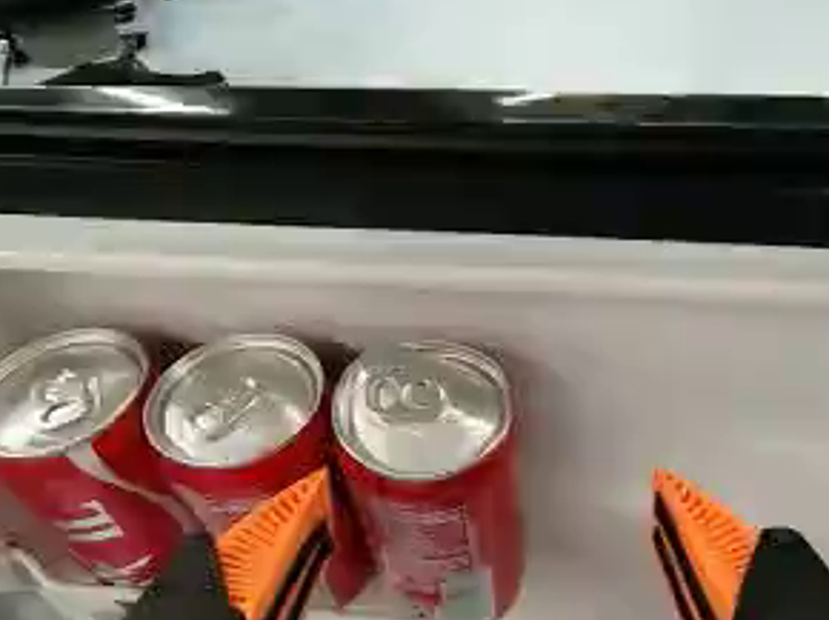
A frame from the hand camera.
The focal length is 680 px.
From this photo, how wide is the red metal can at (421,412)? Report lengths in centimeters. 4.7
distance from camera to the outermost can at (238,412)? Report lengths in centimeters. 20.3
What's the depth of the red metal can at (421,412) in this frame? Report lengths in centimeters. 19.8
